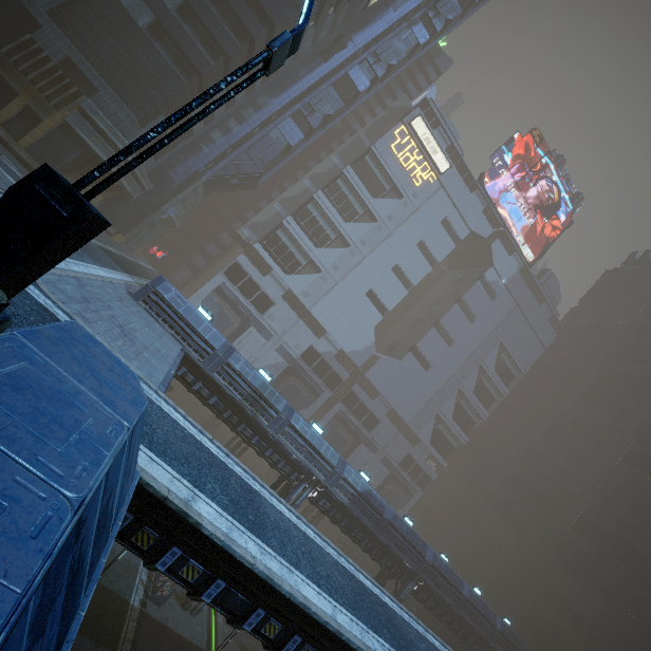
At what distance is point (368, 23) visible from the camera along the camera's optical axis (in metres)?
41.0

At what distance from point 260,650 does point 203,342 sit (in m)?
25.8

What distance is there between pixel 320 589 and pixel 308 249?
4366 centimetres

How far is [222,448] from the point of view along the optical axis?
11.6 meters

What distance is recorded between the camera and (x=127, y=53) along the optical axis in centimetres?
2604

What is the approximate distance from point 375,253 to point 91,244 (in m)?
38.3

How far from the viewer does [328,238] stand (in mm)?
50281

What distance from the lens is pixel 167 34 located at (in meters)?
27.1

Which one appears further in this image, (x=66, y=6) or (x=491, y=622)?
(x=491, y=622)

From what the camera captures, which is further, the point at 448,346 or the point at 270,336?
the point at 448,346

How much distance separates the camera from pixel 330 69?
3997 centimetres

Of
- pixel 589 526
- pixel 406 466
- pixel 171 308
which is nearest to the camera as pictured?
pixel 171 308

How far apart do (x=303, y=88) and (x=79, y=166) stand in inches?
1013

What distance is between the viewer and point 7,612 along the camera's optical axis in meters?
1.23

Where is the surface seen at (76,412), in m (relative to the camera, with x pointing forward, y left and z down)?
(2.52, 1.83, 0.64)

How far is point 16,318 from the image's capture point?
289 inches

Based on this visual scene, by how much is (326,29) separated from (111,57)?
2340cm

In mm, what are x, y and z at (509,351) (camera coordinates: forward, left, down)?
(62279, -34259, 4810)

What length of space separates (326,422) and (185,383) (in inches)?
1320

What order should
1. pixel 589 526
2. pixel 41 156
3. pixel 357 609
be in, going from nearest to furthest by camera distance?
pixel 357 609, pixel 41 156, pixel 589 526

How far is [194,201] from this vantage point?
44.3 metres

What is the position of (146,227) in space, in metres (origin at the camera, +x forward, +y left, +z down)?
(39.02, 20.48, -11.18)

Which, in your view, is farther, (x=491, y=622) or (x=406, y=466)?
(x=406, y=466)
